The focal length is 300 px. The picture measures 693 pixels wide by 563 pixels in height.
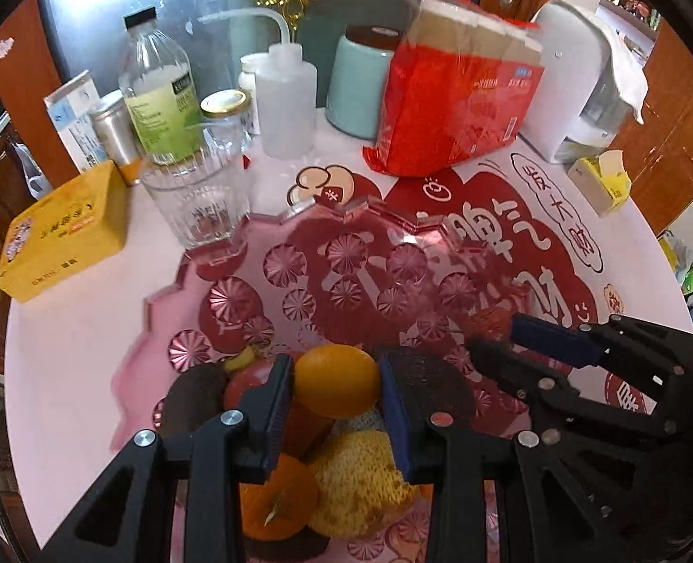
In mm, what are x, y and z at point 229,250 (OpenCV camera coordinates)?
(-72, -20, 172)

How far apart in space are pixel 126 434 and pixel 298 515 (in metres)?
0.099

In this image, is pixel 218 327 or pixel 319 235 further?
pixel 319 235

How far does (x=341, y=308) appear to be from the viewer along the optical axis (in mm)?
210

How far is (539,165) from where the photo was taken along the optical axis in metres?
0.384

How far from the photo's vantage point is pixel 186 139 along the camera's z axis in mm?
238

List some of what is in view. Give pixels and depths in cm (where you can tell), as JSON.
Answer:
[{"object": "yellow fruit", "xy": [358, 486], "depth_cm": 11.5}, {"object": "squeeze bottle", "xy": [285, 103], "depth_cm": 24.7}, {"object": "pink glass fruit plate", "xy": [333, 261]}, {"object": "red package", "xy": [454, 106], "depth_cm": 23.6}, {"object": "yellow box", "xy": [64, 231]}, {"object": "dark avocado", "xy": [189, 400], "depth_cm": 13.0}]

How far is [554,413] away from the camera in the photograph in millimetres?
77

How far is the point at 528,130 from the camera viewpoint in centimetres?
38.4

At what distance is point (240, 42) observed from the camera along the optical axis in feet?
0.868

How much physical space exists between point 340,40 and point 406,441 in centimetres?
35.8

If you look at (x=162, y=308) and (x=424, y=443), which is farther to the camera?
(x=162, y=308)

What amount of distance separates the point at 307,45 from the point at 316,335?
36.4 centimetres

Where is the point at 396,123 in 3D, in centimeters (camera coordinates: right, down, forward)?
(4.9, -15.1, 25.2)

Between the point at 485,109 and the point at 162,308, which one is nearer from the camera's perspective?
the point at 162,308

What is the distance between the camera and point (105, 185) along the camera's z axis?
207mm

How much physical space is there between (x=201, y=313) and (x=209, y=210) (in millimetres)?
85

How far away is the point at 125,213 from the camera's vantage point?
9.60 inches
